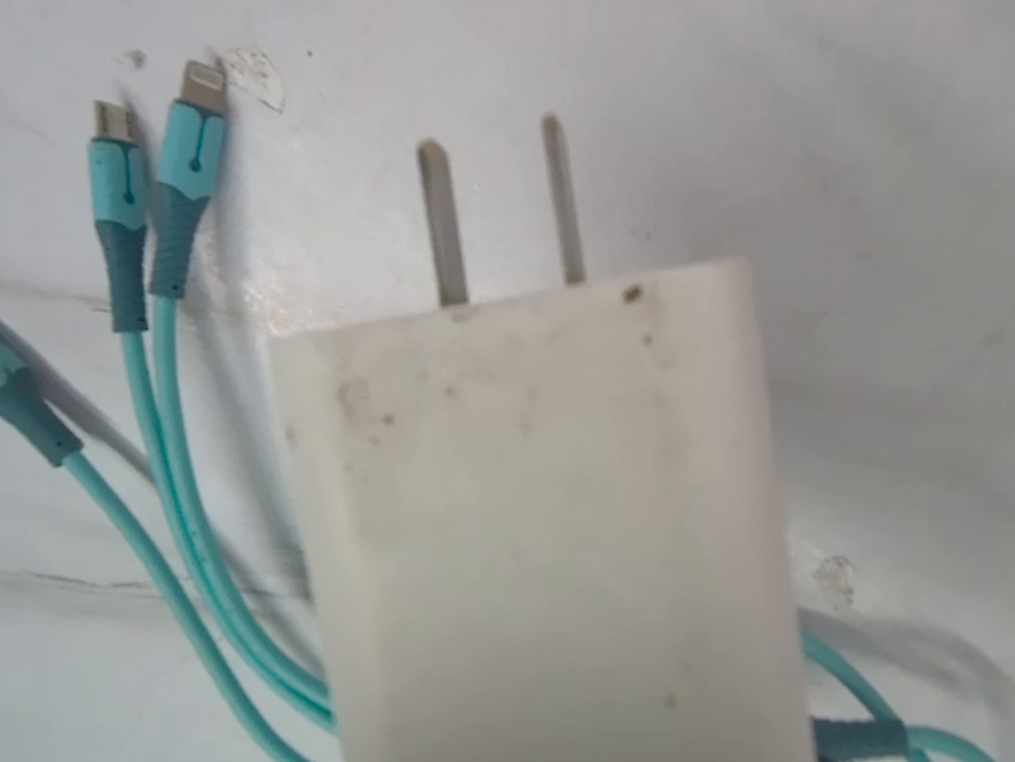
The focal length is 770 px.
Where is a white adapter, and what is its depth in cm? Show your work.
Location: (528, 447)
Edges: (312, 589), (783, 522)
Size in the image = √((783 − 312)² + (589 − 522)²) = 476 px
Physical size ≈ 4.1 cm
Distance from the camera = focal length × physical size ÷ size in the image = 770 × 4.1 ÷ 476 = 6.6 cm
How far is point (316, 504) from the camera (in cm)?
6.6
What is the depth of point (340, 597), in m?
0.066
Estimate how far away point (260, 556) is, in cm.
15.8
